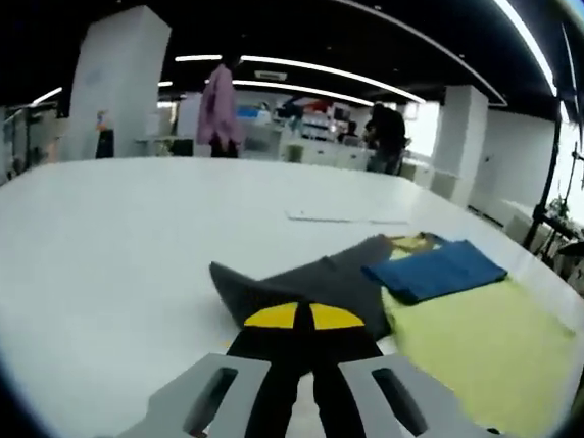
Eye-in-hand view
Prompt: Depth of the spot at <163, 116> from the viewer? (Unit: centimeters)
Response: 188.4

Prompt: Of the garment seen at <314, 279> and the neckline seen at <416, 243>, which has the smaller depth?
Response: garment

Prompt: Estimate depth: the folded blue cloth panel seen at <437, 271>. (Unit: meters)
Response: 0.277

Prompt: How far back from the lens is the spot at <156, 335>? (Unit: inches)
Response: 5.6

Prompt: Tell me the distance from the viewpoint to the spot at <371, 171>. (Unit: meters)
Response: 2.367

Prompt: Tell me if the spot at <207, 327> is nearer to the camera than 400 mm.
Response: Yes.

